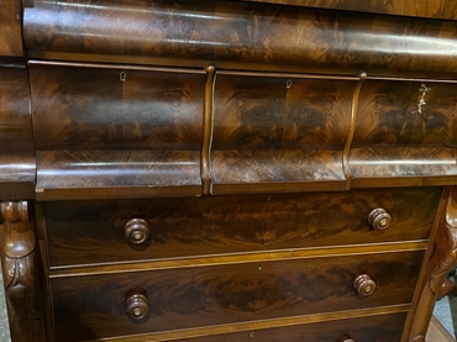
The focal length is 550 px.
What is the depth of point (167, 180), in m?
1.354
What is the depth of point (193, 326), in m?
1.601
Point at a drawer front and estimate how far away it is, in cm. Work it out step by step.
Position in the image: (234, 224)
Edge pixels: (48, 235), (434, 212)
Apparent span = sqrt((434 - 48)**2 + (235 - 212)**2) = 387 px
Real span ~ 104.6 cm
Distance = focal length * real span / apparent span = 550 * 104.6 / 387 = 148.7 cm
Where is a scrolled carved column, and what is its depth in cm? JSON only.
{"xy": [24, 298], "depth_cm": 133.4}
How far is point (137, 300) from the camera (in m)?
1.472
